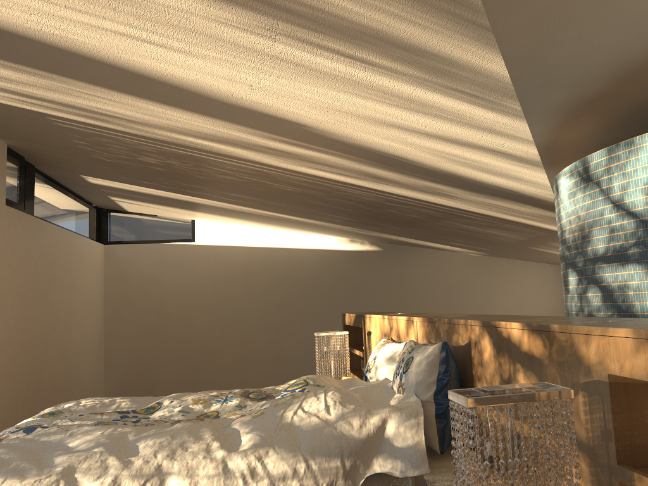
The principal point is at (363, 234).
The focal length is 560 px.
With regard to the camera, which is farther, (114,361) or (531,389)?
(114,361)

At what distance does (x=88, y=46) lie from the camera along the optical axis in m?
2.55

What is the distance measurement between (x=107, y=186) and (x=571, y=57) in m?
4.94

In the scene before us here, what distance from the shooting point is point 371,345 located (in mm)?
4241

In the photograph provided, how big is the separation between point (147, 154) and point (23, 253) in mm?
1484

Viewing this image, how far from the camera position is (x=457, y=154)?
3560mm

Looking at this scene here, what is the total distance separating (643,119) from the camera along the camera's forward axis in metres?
2.99

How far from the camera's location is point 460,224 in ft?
19.4

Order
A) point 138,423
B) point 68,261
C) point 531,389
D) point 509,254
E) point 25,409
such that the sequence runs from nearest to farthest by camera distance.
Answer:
point 531,389 < point 138,423 < point 25,409 < point 68,261 < point 509,254

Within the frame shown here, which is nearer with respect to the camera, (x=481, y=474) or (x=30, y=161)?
(x=481, y=474)

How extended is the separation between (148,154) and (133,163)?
43 centimetres

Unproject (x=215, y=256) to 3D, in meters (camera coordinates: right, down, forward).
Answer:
(-1.95, 0.29, 7.38)

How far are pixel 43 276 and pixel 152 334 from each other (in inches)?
85.6

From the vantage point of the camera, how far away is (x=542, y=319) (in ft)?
6.38

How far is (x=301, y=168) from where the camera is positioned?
14.1 ft

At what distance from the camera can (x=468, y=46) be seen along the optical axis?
220 centimetres

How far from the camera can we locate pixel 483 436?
1.15m

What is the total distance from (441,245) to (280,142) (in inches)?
166

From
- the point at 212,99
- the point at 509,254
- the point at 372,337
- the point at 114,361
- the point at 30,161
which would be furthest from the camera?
the point at 509,254

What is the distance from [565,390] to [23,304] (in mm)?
4798

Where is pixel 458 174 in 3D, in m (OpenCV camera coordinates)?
(0.69, -0.43, 4.02)

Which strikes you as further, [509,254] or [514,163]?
[509,254]

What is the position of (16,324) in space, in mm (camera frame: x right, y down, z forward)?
(-2819, 730, 4550)
